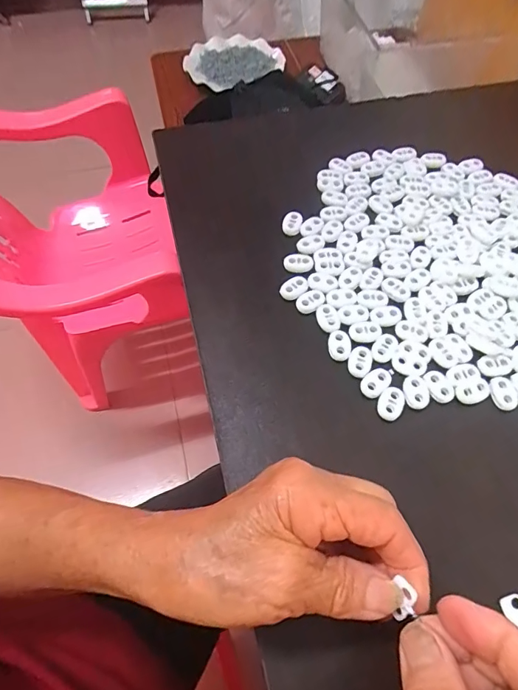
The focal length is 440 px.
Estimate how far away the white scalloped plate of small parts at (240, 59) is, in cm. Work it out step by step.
Endpoints: (189, 77), (278, 47)
True span: about 17.8 cm
Apparent span = sqrt((278 - 189)^2 + (77 - 47)^2) = 94 px
Depth = focal length * true span / apparent span = 440 * 17.8 / 94 = 83.3 cm
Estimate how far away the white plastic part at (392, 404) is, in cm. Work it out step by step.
Endpoints: (391, 387), (391, 422)
True span: about 2.2 cm
Apparent span = 422 - 387 = 35 px
Depth = focal length * true span / apparent span = 440 * 2.2 / 35 = 27.7 cm
